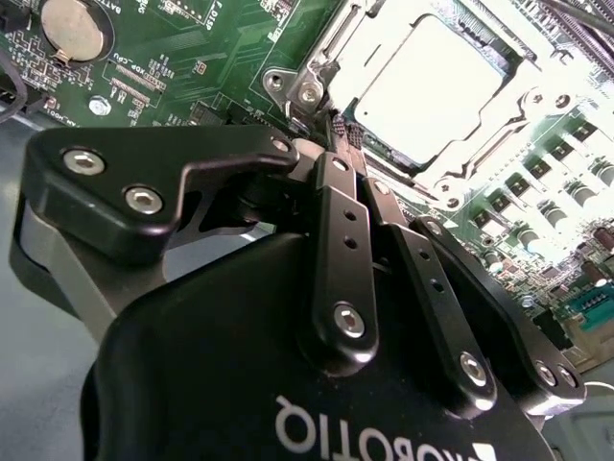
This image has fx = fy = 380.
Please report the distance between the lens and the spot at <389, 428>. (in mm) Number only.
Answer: 66
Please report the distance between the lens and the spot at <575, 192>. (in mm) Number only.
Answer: 167
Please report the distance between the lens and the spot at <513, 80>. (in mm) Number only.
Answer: 132
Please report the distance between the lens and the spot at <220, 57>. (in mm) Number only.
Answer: 137
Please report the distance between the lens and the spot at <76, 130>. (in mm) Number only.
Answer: 81
